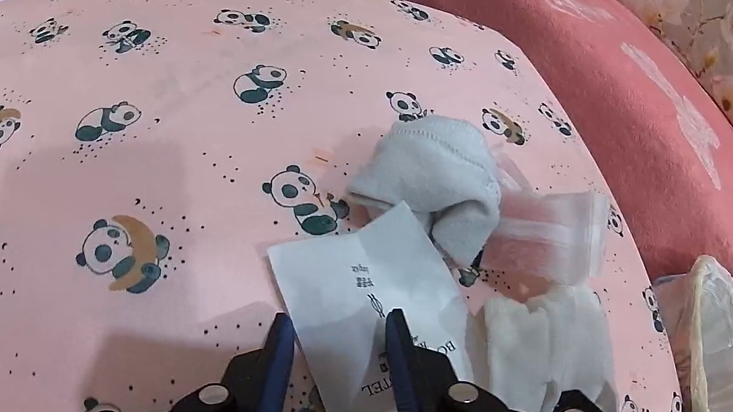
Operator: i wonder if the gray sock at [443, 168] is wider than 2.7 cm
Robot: yes
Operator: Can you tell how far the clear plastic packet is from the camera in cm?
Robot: 12.5
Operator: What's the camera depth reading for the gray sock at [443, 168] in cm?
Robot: 13.0
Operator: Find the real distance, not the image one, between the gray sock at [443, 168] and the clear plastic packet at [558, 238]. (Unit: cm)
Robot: 5.2
